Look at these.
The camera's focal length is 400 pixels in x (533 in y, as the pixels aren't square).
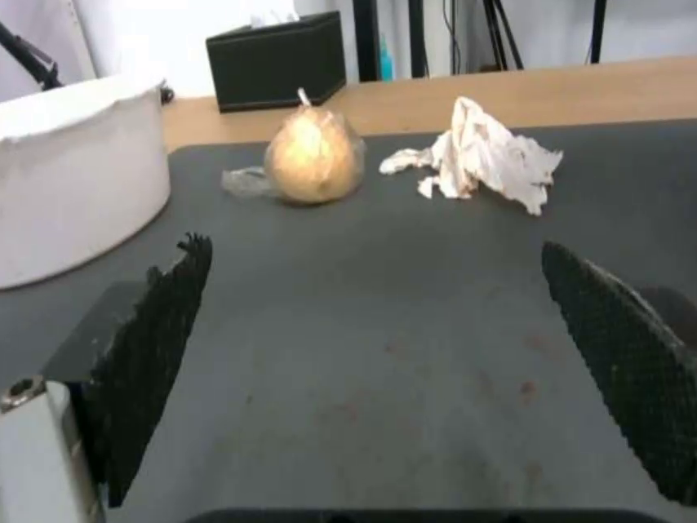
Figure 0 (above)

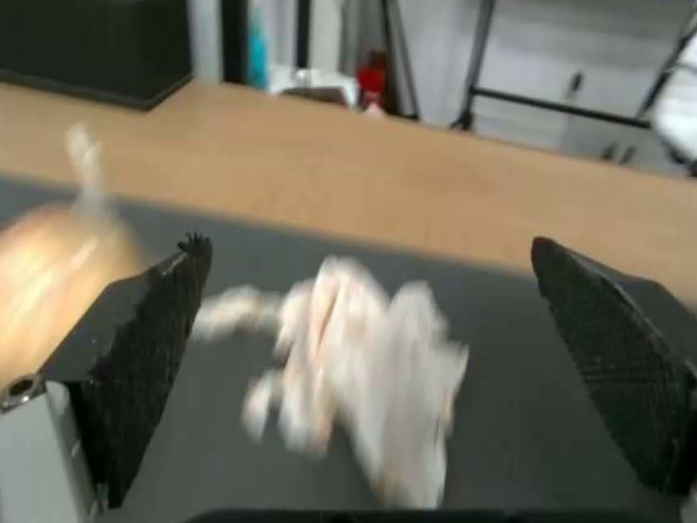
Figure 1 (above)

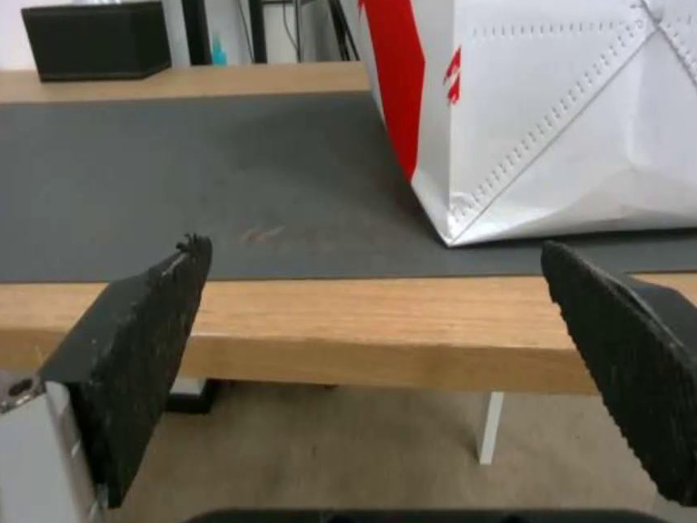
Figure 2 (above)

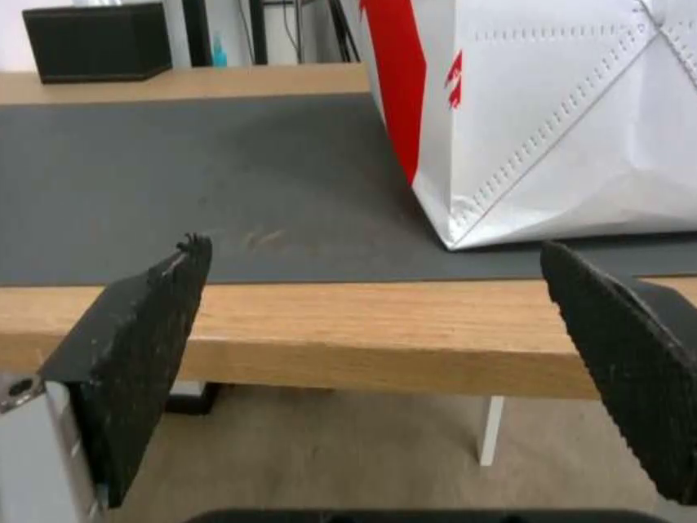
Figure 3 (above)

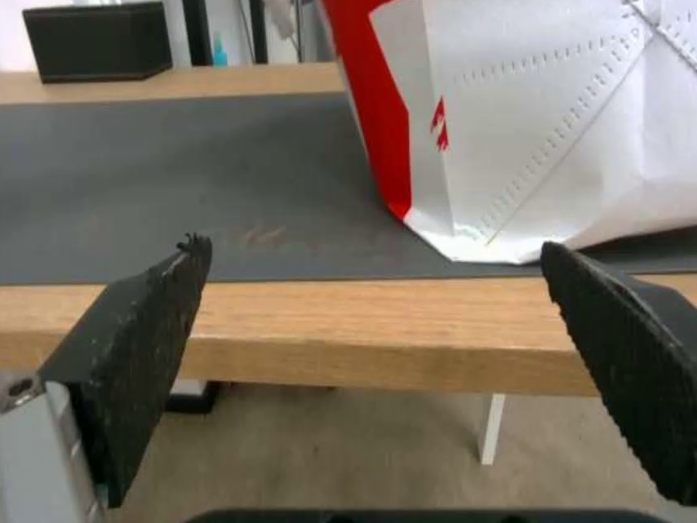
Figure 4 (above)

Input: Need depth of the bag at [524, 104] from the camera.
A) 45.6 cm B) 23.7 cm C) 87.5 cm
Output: B)
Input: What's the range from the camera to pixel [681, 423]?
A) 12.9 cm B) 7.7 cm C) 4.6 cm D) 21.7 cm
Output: B)
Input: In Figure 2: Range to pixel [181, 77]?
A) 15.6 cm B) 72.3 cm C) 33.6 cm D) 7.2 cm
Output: B)
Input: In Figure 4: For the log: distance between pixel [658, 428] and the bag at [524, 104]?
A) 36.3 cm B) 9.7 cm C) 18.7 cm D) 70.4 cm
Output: C)
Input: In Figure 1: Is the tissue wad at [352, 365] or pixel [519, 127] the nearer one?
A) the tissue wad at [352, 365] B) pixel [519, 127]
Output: A)
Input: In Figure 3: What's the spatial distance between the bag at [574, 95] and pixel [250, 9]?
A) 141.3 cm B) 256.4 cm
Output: A)
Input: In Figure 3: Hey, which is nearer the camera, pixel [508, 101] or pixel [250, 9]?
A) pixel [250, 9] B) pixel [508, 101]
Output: B)
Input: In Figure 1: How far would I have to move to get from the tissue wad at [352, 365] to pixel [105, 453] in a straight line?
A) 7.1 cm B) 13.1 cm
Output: B)
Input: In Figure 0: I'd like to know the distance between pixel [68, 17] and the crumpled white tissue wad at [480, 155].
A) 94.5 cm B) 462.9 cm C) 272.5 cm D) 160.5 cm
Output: A)
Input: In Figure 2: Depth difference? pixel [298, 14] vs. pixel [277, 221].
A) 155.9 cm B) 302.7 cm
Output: A)
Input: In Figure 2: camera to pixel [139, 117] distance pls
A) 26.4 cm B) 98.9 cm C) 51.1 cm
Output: C)
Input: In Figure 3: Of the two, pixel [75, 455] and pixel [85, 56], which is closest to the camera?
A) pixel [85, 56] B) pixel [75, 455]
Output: B)
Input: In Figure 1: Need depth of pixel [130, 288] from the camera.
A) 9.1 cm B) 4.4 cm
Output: A)
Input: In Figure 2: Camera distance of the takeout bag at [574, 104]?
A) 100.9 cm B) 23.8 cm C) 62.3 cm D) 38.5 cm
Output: B)
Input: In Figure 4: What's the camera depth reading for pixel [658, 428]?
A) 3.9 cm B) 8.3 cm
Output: B)
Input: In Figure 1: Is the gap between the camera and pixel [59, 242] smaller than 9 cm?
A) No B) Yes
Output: A)
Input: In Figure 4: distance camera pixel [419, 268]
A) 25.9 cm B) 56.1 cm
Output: A)
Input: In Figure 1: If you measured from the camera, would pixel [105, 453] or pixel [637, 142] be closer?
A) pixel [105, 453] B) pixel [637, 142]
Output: A)
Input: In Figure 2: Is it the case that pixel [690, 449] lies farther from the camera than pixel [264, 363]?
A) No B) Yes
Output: A)
